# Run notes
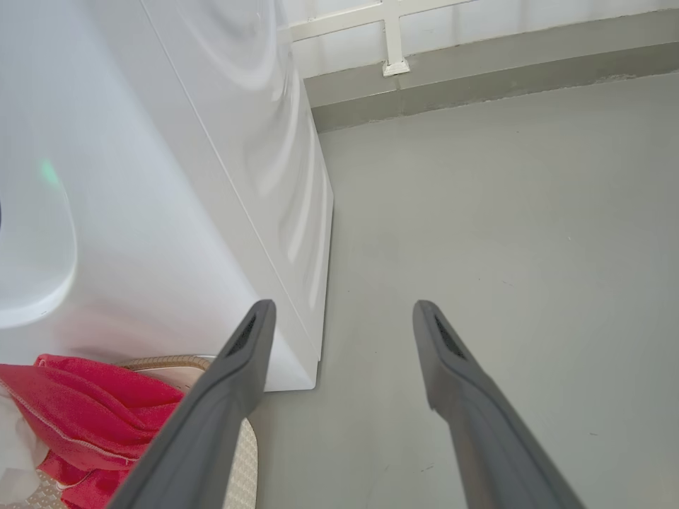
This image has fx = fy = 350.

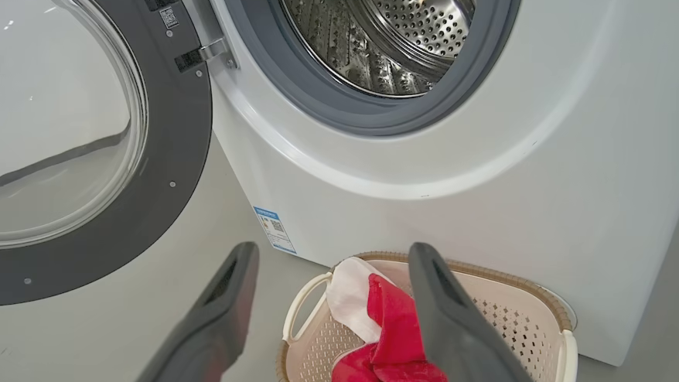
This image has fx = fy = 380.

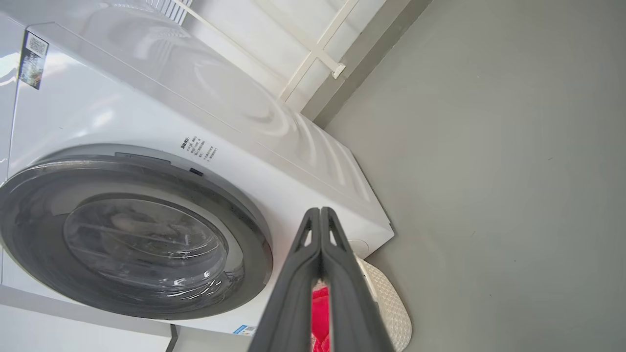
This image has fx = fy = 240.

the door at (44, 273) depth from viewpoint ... 44.3 centimeters
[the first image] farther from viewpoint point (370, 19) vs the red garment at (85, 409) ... point (370, 19)
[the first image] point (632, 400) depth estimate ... 39.4 centimeters
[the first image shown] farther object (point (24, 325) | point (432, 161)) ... point (432, 161)
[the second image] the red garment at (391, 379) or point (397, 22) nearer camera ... the red garment at (391, 379)
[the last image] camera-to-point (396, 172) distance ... 72.3 centimeters
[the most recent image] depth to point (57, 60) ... 28.5 centimeters
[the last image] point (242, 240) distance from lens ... 46.4 centimeters
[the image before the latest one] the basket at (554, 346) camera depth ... 40.2 centimeters
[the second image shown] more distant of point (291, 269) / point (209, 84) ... point (291, 269)
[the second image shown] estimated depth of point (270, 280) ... 76.8 centimeters
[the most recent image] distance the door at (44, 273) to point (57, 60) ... 41.4 centimeters
